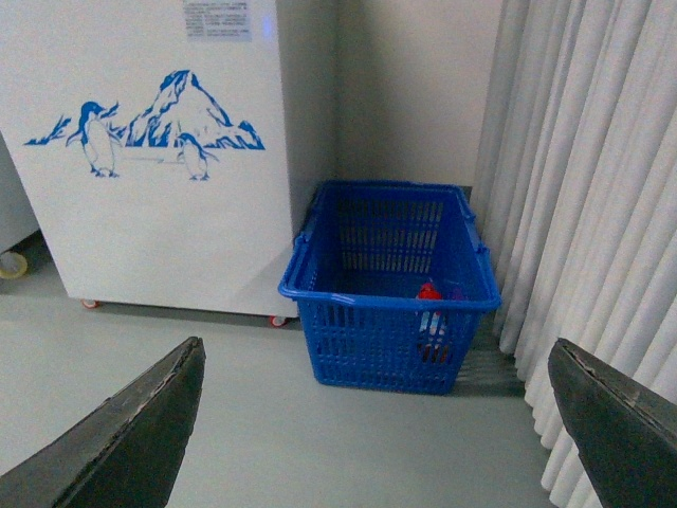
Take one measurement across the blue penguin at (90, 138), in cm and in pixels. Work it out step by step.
Actual size ≈ 9.0 cm
Opposite edges: (69, 137), (119, 140)
Apparent size = √((119 − 69)² + (140 − 137)²) = 50 px
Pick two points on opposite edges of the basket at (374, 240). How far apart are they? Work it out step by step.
Actual size ≈ 32.9 cm
Opposite edges: (282, 277), (497, 293)
Apparent size = √((497 − 282)² + (293 − 277)²) = 216 px
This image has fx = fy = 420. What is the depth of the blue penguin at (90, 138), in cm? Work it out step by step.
Distance = focal length × actual size ÷ apparent size = 420 × 9.0 ÷ 50 = 75.6 cm
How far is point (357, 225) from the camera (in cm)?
100.3
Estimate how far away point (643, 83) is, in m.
0.432
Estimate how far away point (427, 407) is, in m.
0.771
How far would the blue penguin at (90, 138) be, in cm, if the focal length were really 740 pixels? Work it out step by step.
Distance = focal length × actual size ÷ apparent size = 740 × 9.0 ÷ 50 = 133.2 cm
